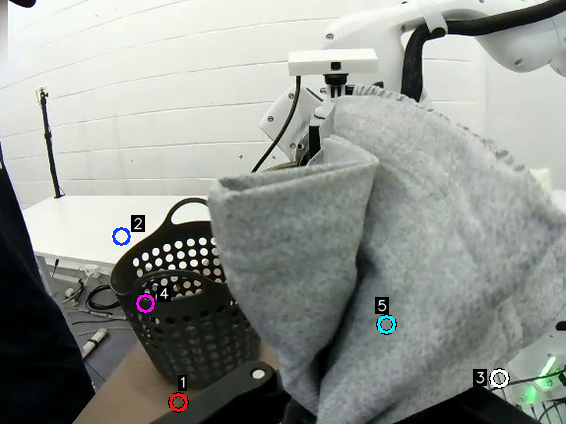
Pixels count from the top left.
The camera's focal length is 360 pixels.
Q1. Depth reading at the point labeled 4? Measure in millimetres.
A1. 425 millimeters

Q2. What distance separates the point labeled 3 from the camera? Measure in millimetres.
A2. 599 millimeters

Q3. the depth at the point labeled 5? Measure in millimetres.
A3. 72 millimeters

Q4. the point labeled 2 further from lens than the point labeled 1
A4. Yes

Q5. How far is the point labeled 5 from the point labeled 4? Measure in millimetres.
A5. 416 millimeters

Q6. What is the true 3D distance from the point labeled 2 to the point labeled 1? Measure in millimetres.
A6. 774 millimeters

